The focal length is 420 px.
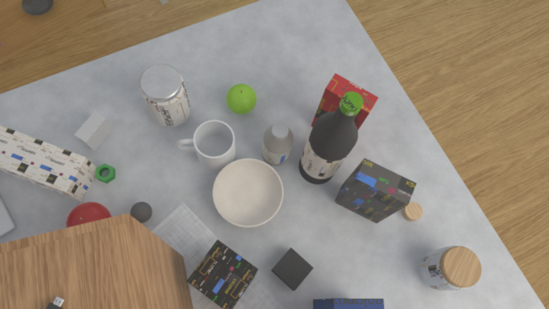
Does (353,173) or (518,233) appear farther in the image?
(518,233)

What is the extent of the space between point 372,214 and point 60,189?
1.871 feet

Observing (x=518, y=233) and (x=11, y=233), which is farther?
(x=518, y=233)

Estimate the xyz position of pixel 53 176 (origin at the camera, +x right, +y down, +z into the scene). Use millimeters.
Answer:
(-393, 40, 750)

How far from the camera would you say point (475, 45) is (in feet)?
6.973

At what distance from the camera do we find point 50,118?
0.865 meters

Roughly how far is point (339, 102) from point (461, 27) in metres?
1.727

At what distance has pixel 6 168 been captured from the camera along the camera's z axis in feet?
2.456

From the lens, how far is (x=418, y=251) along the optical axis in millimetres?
828

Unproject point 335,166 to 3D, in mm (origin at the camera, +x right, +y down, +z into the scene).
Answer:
(109, 21, 752)

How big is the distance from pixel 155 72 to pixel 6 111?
0.346 metres

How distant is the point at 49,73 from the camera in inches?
75.09

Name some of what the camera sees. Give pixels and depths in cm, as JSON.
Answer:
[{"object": "plug", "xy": [56, 303], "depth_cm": 39.1}, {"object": "bottle", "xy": [331, 140], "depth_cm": 66.5}, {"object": "jar", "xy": [450, 268], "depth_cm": 72.2}]

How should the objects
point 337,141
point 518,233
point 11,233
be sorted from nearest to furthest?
point 337,141 → point 11,233 → point 518,233

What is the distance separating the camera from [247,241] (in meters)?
0.811

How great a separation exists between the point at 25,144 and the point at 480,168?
1791mm

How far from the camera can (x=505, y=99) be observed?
6.669 feet

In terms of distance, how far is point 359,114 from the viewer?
0.752 metres
